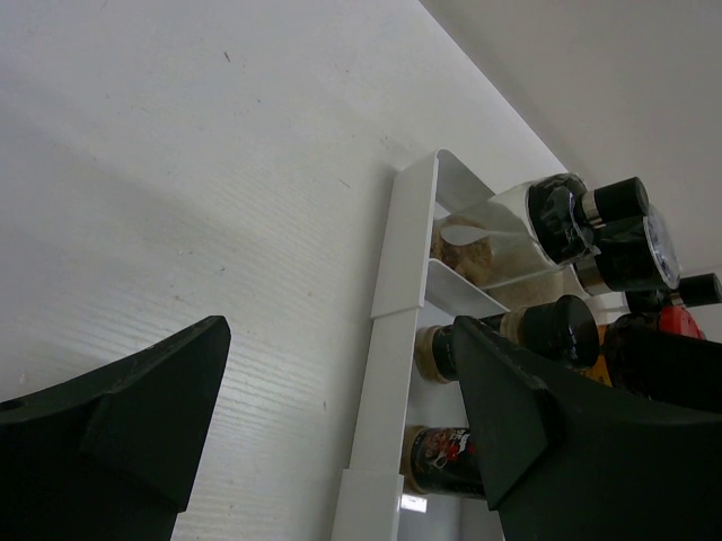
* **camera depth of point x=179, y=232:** 21.5 centimetres
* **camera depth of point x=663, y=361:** 22.8 centimetres
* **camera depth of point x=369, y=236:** 30.5 centimetres
